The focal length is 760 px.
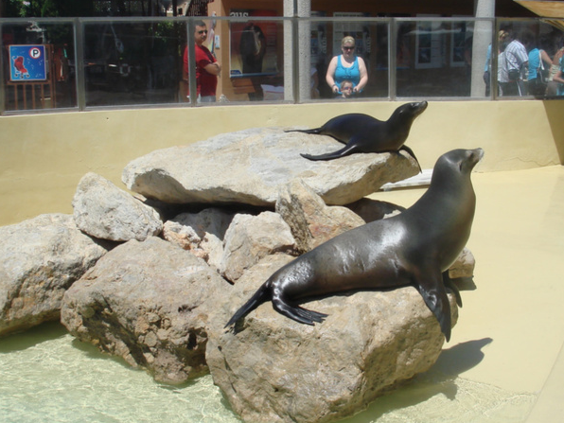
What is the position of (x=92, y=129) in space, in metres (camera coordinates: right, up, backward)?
(-2.21, 0.96, -8.93)

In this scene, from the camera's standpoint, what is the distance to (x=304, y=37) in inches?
379

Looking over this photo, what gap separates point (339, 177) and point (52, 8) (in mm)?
13108

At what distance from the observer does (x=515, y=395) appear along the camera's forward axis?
4450mm

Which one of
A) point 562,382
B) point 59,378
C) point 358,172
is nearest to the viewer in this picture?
point 562,382

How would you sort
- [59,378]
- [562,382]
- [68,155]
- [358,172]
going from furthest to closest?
[68,155]
[358,172]
[59,378]
[562,382]

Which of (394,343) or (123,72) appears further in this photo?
(123,72)

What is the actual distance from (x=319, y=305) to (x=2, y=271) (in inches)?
110

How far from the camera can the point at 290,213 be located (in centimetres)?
601

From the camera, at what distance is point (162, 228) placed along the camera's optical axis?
6.72 meters

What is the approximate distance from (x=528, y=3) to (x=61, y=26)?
19.4 feet

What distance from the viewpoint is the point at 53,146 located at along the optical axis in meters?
8.80

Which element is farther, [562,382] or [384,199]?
[384,199]

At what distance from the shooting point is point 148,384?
17.0 feet

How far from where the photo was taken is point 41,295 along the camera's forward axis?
599 cm

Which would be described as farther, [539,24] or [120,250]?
[539,24]

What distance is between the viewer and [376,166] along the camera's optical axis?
6441mm

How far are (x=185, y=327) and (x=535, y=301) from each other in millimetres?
2624

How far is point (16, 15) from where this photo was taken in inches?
872

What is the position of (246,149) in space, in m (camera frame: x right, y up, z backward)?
(-0.34, 0.59, -7.23)

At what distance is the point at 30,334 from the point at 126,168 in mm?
1924

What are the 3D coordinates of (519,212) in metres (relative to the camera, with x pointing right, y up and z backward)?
(2.59, -0.01, -8.18)

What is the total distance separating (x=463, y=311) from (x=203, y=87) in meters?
4.96
